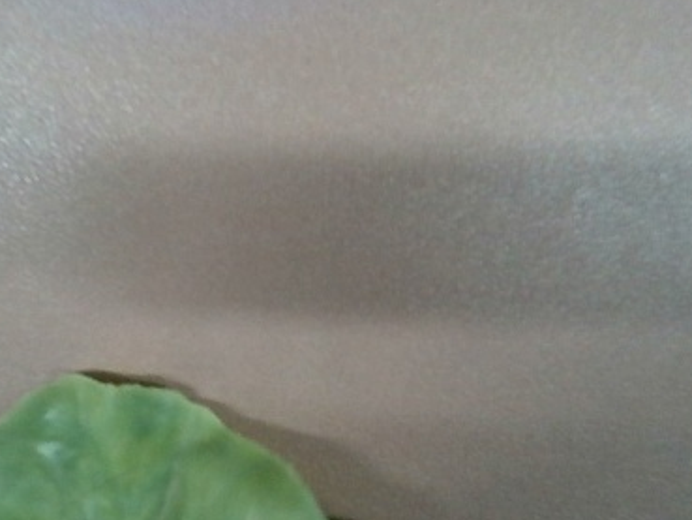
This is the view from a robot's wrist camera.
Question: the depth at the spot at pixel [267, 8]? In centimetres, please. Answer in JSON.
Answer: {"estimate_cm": 12.6}

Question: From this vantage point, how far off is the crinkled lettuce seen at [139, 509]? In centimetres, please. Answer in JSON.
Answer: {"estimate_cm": 12.1}

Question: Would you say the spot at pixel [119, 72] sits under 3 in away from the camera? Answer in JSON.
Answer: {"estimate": false}

